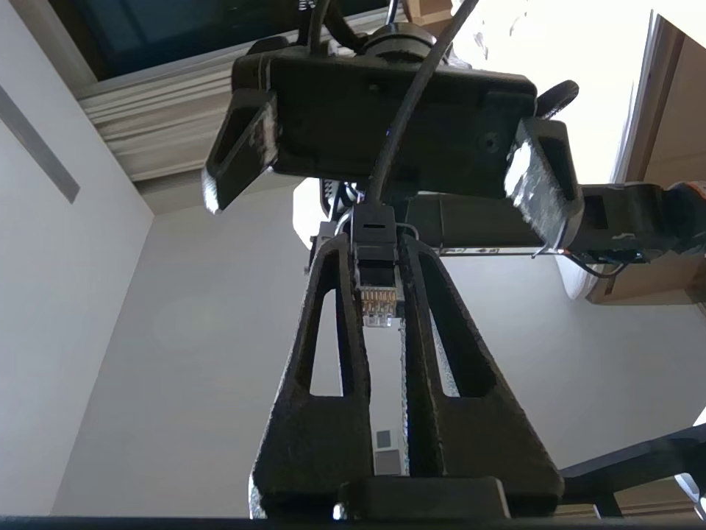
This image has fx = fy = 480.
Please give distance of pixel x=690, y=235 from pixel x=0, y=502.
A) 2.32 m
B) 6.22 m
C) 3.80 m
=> A) 2.32 m
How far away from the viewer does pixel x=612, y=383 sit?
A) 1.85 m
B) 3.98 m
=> A) 1.85 m
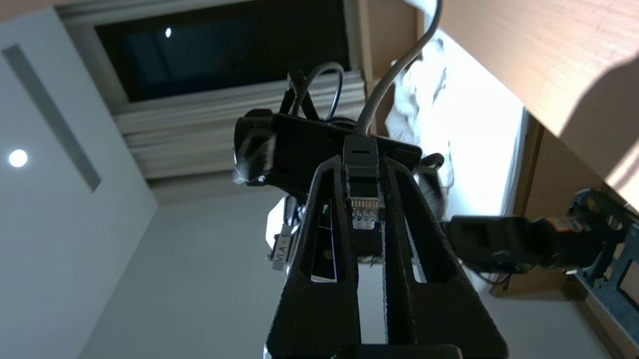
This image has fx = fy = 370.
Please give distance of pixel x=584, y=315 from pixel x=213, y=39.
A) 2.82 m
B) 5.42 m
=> A) 2.82 m
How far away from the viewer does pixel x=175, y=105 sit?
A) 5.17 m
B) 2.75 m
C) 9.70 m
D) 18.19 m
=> B) 2.75 m
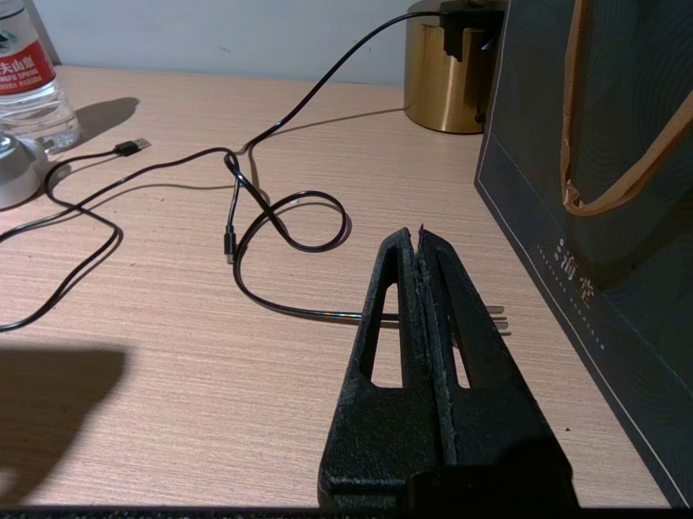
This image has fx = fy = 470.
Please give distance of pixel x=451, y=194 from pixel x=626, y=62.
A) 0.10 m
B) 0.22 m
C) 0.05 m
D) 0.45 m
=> B) 0.22 m
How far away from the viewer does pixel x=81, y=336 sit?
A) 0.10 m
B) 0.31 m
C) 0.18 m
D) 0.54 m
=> B) 0.31 m
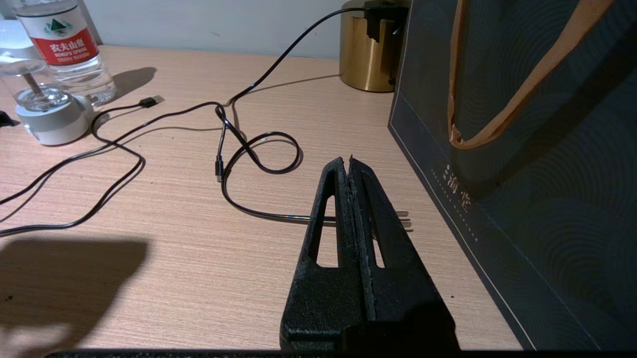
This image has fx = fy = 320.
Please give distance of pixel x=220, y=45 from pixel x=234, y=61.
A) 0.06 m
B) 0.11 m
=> A) 0.06 m
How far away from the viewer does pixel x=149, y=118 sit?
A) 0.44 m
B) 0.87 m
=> A) 0.44 m
